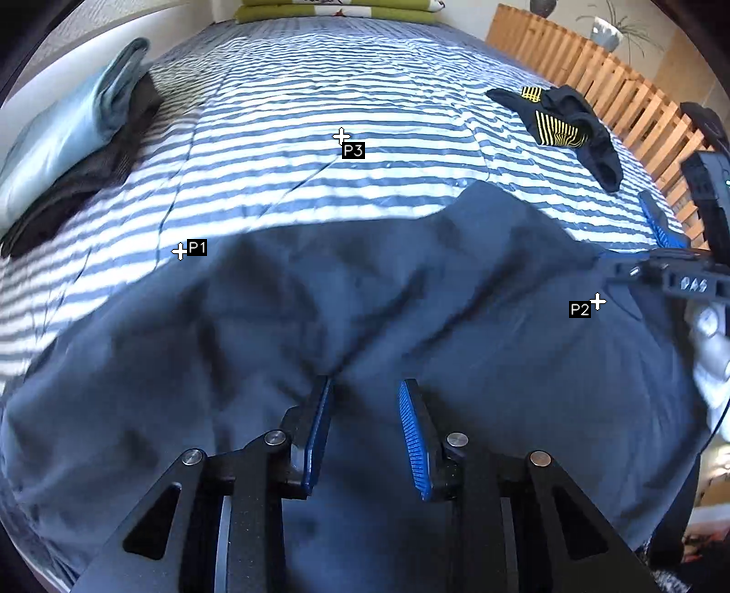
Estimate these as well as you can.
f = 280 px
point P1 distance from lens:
13.6 centimetres.
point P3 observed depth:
19.1 centimetres.
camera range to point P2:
15.2 centimetres.
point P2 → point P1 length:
27.6 centimetres.
